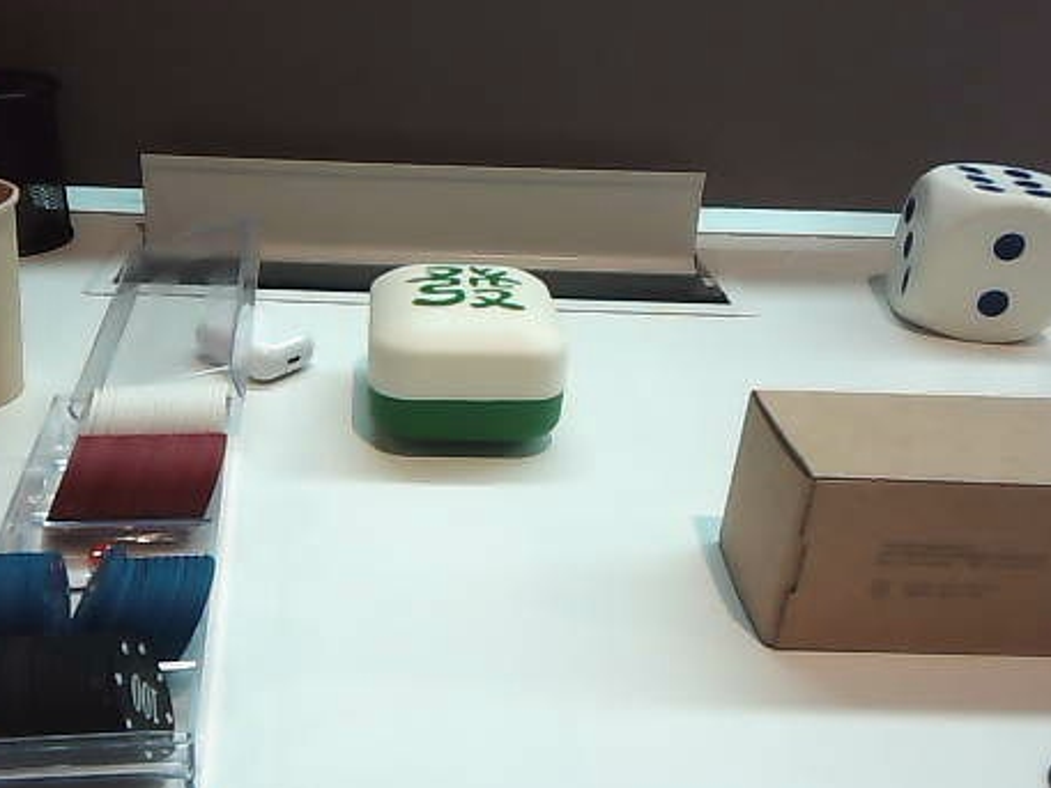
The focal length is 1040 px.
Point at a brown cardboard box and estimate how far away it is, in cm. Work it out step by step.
Position in the image: (893, 522)
Edge pixels: (913, 651), (920, 396)
Size in the image = √((920 - 913)² + (651 - 396)²) = 255 px
Physical size ≈ 8.9 cm
Depth = focal length · physical size / size in the image = 1040 · 8.9 / 255 = 36.3 cm
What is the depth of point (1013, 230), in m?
0.56
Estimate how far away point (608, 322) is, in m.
0.60
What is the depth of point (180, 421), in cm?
40.8
